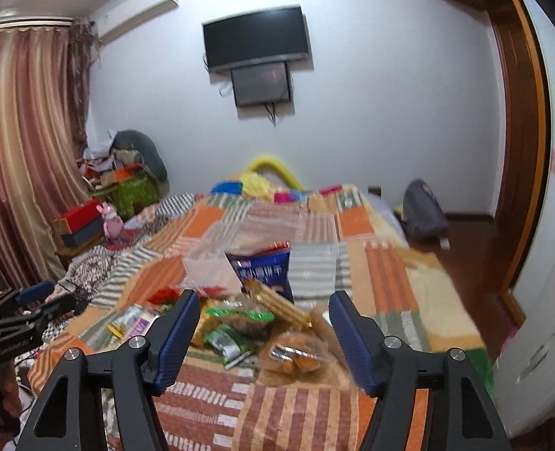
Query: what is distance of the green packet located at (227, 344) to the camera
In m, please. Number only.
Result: 0.268
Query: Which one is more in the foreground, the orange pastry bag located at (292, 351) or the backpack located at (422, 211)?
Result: orange pastry bag
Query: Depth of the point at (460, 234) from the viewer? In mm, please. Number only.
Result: 1515
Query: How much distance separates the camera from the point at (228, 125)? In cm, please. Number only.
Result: 165.2
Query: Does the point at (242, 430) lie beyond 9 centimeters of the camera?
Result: Yes
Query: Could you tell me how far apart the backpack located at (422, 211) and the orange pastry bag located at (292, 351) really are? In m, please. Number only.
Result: 1.605
